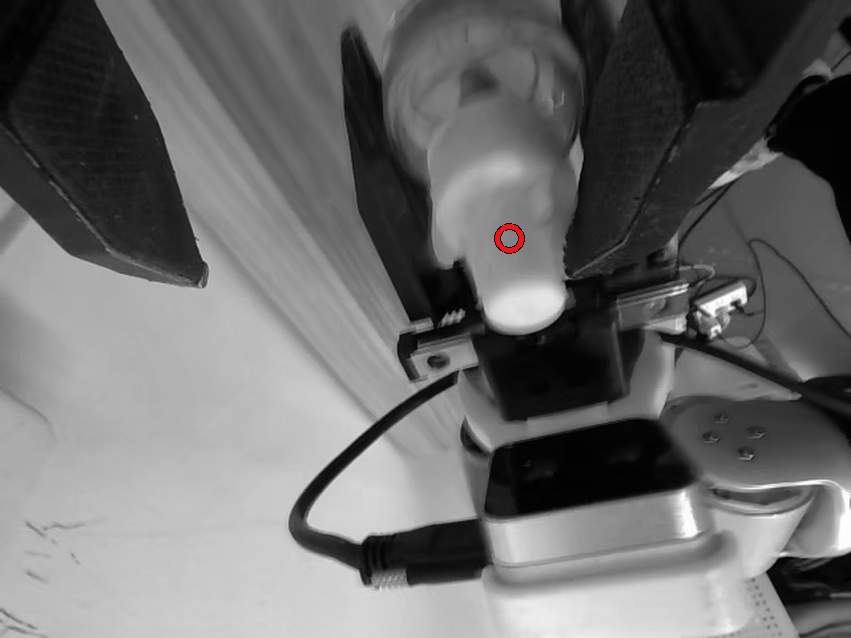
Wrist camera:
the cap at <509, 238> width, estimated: 2.7 cm.
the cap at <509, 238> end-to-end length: 4.6 cm.
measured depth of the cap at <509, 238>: 8.8 cm.
